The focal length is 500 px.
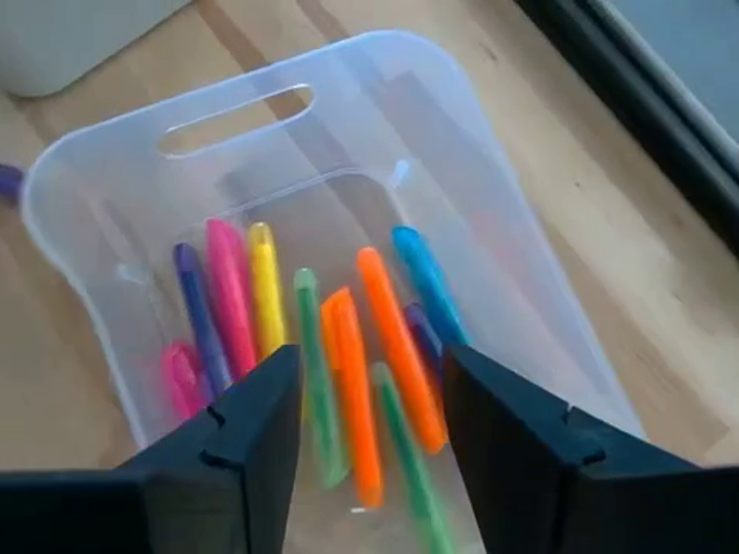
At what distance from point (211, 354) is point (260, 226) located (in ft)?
0.194

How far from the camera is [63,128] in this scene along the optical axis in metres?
0.218

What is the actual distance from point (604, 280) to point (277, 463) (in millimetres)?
205

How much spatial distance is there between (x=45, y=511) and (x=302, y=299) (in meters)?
0.179

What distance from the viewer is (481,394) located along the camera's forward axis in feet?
0.277

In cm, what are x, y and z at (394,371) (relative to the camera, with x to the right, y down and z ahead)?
(1.0, 3.9, 20.8)

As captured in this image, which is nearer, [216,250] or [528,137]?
[216,250]

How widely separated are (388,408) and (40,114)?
206mm

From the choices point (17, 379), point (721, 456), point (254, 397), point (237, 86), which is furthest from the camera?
point (721, 456)

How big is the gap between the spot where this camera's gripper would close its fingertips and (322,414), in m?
0.106

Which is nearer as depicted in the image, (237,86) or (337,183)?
(237,86)

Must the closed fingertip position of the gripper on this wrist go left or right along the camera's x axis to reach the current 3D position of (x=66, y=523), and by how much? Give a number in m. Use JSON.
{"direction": "left", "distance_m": 0.023}

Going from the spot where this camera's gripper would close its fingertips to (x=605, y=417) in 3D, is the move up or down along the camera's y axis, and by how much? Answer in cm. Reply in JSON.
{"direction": "down", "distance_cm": 4.3}

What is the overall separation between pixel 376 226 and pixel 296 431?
148mm

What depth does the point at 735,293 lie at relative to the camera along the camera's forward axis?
0.810ft

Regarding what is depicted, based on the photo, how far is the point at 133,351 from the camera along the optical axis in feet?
0.666

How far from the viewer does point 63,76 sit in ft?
0.697

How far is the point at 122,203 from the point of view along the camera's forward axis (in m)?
0.215

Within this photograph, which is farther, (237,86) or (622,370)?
(622,370)

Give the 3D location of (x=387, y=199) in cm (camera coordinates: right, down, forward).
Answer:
(0.8, -3.6, 23.3)

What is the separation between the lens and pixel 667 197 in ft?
0.827

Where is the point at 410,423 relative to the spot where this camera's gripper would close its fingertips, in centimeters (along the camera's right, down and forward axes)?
(1.5, 4.2, 10.0)

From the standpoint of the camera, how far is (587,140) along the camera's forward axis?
0.829 feet

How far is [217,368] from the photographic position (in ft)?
0.649

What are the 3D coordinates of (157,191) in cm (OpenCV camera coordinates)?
(-9.6, -3.9, 21.8)

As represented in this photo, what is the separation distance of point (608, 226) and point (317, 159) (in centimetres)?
14.1

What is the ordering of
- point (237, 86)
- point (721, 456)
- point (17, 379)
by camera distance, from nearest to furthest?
point (237, 86), point (17, 379), point (721, 456)
